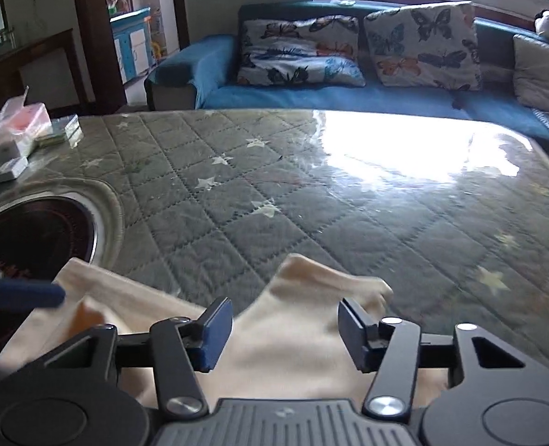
The real-world distance between the spot at pixel column 164, row 187 and the cloth at pixel column 299, row 341 is approximately 21.5 centimeters.
The camera depth at the round black hotplate at pixel column 33, row 234 is 29.2 centimeters.
The camera sees the spot at pixel column 392, row 32 at a depth of 146.3 centimeters.
